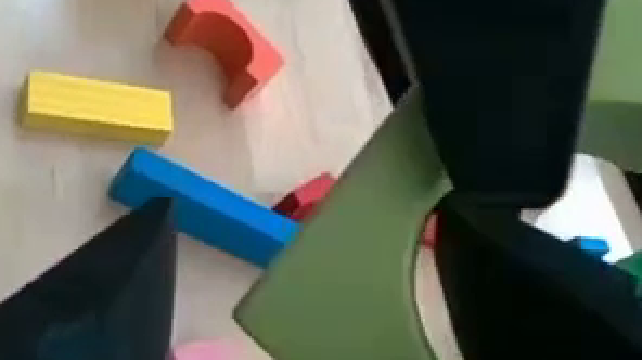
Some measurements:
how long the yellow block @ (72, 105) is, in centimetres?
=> Roughly 7.2 centimetres.
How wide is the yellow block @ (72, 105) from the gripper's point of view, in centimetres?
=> Roughly 2.7 centimetres.
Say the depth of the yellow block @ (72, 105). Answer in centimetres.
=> Roughly 33.2 centimetres.
